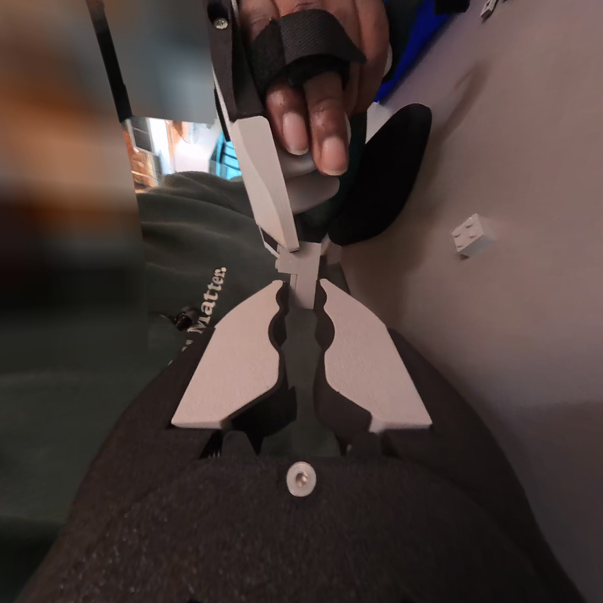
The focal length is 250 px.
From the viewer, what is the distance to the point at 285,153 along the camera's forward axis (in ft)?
0.38

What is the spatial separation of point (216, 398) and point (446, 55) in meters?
0.33

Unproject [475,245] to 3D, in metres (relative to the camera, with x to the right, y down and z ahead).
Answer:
(0.095, -0.031, 0.138)

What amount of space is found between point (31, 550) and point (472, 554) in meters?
0.26

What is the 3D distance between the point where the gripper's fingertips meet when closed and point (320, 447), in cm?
17.5

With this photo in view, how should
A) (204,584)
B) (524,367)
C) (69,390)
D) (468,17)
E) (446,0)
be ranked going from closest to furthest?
(204,584), (524,367), (446,0), (69,390), (468,17)

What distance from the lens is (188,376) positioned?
0.07 m

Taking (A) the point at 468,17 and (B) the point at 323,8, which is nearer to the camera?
(B) the point at 323,8

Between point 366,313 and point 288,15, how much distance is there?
11.7 centimetres

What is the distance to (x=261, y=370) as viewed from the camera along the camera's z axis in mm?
77

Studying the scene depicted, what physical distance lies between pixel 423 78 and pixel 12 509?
48.1 cm

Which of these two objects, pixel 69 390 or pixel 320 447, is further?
pixel 320 447

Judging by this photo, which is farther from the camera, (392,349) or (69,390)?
(69,390)

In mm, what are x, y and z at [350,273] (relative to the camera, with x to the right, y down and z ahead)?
(59, -34, 304)

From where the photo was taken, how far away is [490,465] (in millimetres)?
55

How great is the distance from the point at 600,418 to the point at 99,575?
135 mm

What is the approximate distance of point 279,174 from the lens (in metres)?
0.11

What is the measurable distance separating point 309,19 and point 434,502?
0.497 ft

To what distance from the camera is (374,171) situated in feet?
0.86

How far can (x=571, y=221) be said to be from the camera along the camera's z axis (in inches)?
4.07

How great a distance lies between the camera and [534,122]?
0.427 ft

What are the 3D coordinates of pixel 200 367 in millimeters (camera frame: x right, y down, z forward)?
(-31, 20, 78)

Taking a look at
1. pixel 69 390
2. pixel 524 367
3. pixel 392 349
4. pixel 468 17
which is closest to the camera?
pixel 392 349

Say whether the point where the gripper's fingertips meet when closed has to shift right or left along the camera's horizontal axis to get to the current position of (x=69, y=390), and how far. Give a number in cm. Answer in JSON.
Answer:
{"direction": "left", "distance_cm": 17.2}

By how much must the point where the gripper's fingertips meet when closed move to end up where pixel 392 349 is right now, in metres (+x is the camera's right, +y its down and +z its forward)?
(0.030, 0.025, -0.059)

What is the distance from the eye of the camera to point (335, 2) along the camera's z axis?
0.376 ft

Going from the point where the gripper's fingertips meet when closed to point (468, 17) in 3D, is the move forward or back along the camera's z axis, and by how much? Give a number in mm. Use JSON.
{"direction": "forward", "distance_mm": 67}
